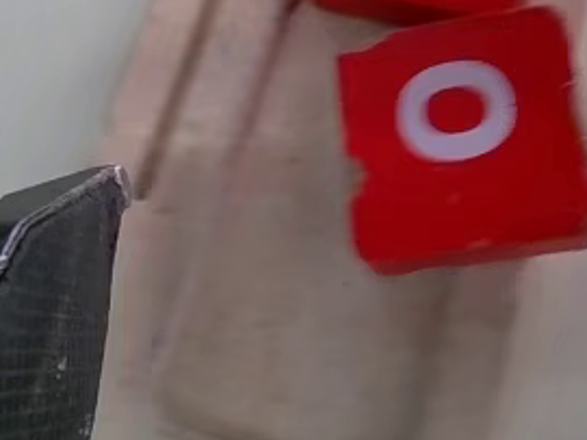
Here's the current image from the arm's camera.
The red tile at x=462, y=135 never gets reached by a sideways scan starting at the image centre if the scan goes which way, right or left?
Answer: Left.
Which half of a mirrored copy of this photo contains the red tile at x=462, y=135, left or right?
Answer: Left.
